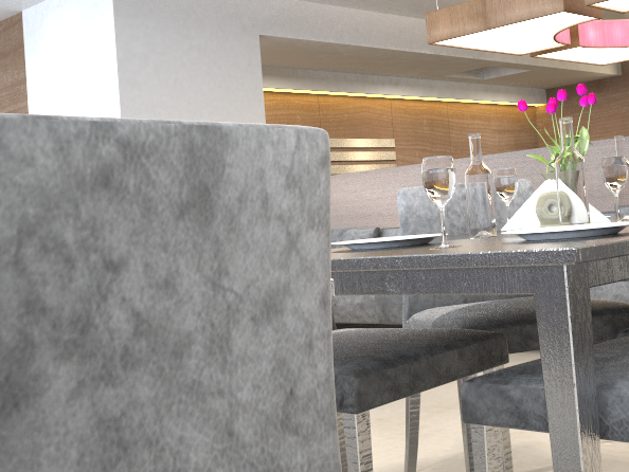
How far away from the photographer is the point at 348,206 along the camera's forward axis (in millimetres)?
6294

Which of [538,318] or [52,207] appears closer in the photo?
[52,207]

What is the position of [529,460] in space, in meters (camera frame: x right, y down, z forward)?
(0.58, 0.61, 2.54)

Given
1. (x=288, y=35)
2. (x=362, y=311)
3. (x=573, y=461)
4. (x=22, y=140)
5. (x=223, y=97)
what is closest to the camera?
(x=22, y=140)

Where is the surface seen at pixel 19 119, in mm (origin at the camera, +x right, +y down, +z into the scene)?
(-158, -63, 514)

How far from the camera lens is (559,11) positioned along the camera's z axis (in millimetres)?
5738

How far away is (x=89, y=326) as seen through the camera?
0.56m

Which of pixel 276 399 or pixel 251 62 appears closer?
pixel 276 399

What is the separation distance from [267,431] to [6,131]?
0.28 m

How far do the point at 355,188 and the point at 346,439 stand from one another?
4.76 meters

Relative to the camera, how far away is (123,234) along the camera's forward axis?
570mm

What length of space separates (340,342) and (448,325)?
36cm

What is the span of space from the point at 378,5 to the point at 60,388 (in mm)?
7646

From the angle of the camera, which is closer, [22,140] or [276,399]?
[22,140]

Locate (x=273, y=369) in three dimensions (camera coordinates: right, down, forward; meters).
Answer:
(-0.03, 0.09, 0.67)

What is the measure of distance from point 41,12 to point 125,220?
6982mm

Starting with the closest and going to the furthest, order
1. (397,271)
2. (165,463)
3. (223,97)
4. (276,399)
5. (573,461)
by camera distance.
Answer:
(165,463) → (276,399) → (573,461) → (397,271) → (223,97)

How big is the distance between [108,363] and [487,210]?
126 centimetres

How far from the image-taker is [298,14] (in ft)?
24.6

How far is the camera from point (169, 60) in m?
6.65

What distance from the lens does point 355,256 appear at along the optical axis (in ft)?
4.51

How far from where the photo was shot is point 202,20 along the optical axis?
6847 mm

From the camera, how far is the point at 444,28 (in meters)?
6.43
